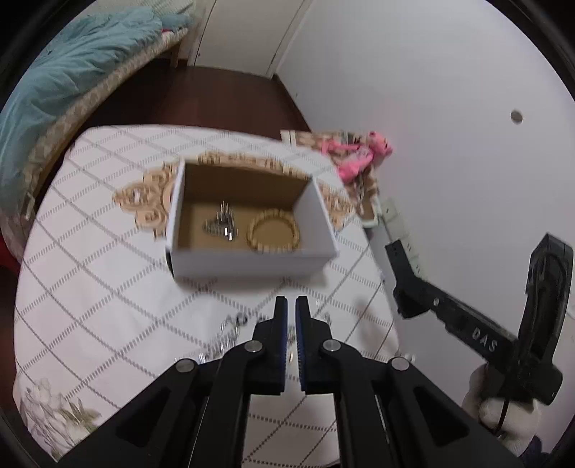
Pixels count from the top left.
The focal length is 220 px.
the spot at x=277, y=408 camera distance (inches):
7.7
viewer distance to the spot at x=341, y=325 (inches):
11.1
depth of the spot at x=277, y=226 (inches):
12.7
